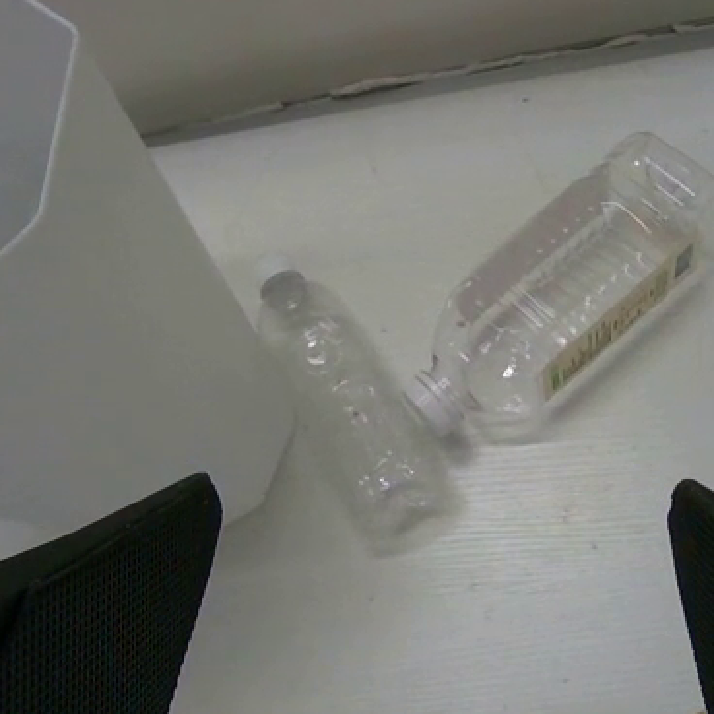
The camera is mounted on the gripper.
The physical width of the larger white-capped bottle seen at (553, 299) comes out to 3.6 inches.
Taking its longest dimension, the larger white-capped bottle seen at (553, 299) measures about 9.0 inches.
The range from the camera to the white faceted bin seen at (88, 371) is 12.1 inches.
